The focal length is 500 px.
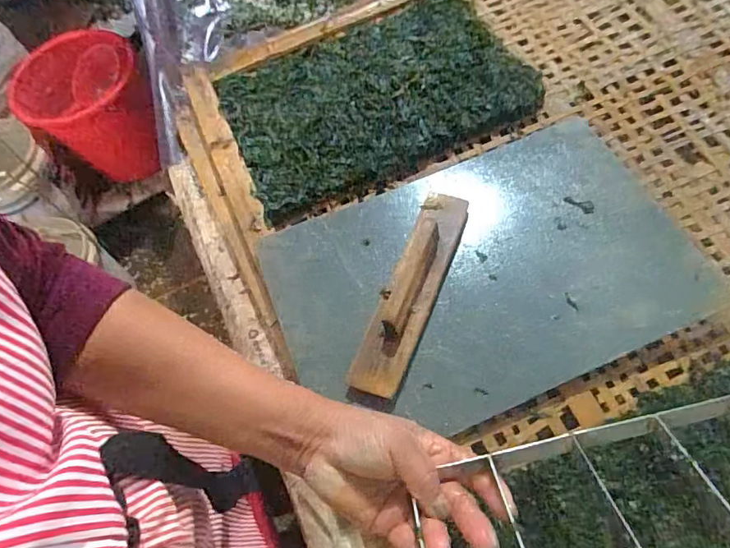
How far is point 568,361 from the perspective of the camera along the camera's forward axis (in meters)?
0.45

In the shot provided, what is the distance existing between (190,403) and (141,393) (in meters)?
0.03

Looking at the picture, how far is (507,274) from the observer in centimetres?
50.8

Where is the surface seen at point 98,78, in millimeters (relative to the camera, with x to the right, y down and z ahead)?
(-763, -559, 1552)

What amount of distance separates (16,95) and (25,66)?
0.09 m

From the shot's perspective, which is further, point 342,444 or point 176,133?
point 176,133

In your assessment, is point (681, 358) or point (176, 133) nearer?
point (681, 358)

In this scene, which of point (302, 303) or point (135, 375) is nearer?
point (135, 375)

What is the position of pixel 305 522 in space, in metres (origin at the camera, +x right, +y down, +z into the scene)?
(-0.058, 0.249, 0.493)

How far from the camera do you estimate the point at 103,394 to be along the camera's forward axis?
1.107 ft

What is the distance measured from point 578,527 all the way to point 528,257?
0.26m

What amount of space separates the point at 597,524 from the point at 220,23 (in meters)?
0.88

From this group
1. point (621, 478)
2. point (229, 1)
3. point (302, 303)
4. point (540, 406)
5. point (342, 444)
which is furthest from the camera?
point (229, 1)

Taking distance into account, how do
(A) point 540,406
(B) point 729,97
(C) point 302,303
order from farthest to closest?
(B) point 729,97, (C) point 302,303, (A) point 540,406

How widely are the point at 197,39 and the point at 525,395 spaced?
0.75 meters

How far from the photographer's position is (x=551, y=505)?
0.40 m

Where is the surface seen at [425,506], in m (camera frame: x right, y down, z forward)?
(0.040, 0.151, 0.314)

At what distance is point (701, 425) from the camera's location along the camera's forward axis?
1.354 ft

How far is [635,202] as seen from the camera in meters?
0.54

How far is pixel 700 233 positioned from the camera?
1.708 feet

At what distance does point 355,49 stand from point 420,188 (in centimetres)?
25.9

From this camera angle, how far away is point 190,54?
2.669ft

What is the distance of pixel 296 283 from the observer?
21.32 inches
